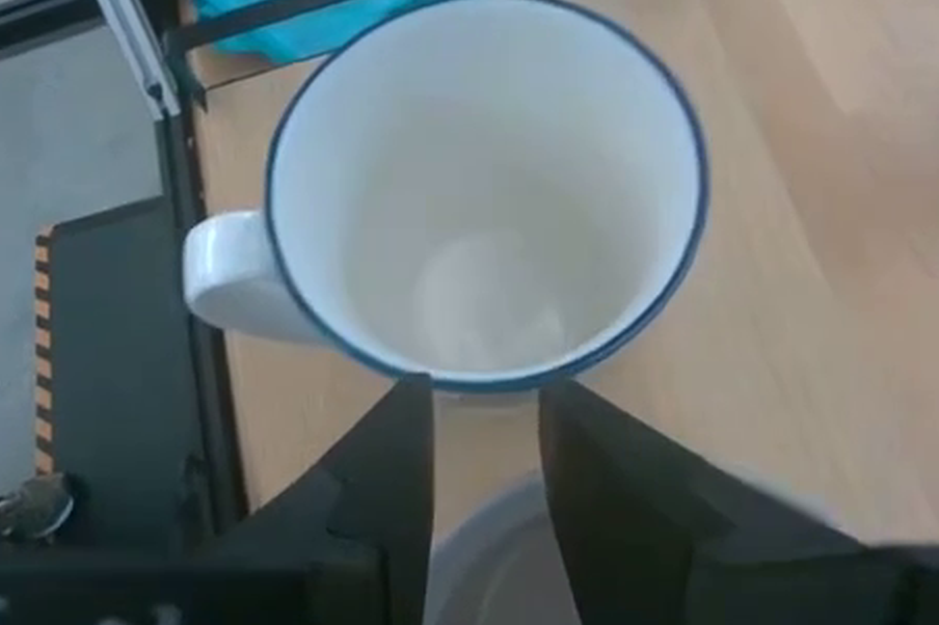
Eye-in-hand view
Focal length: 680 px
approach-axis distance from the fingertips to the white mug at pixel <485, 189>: 7.1 cm
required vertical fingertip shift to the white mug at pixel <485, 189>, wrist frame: 2.3 cm up
